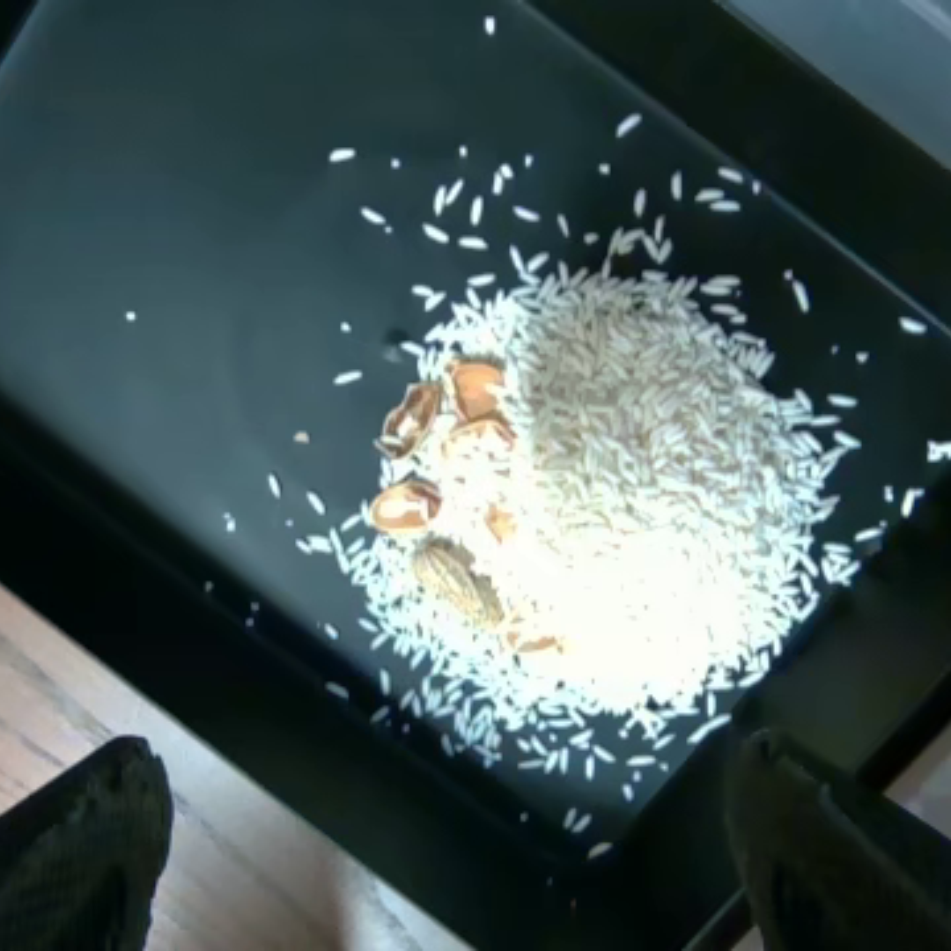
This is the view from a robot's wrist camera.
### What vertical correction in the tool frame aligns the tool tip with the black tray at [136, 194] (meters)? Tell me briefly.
Shift 0.041 m up to line up.

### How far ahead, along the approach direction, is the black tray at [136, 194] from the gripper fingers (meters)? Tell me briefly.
I'd say 0.155 m.

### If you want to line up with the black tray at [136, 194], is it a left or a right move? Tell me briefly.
For the black tray at [136, 194], it's left.

